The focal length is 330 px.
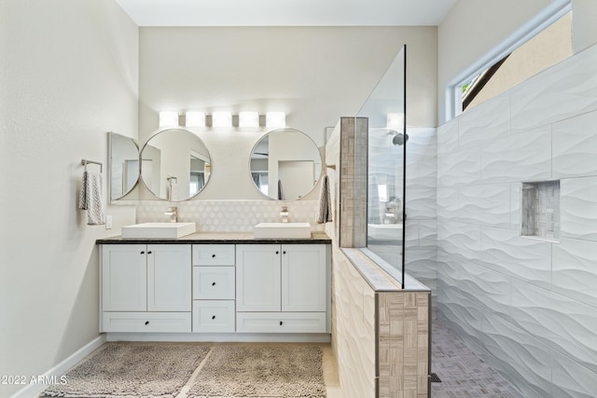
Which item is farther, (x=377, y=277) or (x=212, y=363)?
(x=212, y=363)

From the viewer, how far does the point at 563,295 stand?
64.4 inches

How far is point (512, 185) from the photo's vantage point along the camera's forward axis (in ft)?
6.85

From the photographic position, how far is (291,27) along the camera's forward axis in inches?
129

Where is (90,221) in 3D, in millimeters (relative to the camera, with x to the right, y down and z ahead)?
(-1534, 165, 2412)

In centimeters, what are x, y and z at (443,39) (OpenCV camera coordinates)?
(140, -154, 315)

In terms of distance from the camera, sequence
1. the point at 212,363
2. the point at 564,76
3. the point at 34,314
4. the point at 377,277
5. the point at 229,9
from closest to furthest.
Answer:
the point at 377,277
the point at 564,76
the point at 34,314
the point at 212,363
the point at 229,9

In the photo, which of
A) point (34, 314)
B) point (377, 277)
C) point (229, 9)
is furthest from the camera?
point (229, 9)

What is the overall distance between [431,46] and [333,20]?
3.35 feet

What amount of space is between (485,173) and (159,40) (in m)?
3.23

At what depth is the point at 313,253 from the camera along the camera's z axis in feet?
8.98

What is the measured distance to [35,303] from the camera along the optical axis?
2037 millimetres

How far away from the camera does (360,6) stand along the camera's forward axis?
2.95 metres

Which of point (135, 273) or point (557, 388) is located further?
point (135, 273)

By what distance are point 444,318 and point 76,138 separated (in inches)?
135

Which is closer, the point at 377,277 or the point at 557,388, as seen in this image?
the point at 377,277

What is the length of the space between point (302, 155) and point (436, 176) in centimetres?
134

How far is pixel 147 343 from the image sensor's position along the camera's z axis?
2762 millimetres

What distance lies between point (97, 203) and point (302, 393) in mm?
1994

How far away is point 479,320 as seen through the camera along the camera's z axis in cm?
243

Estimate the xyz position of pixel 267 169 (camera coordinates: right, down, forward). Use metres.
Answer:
(-0.32, -0.30, 3.30)

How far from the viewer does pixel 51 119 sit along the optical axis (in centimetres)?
217

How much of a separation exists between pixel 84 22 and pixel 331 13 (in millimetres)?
2052
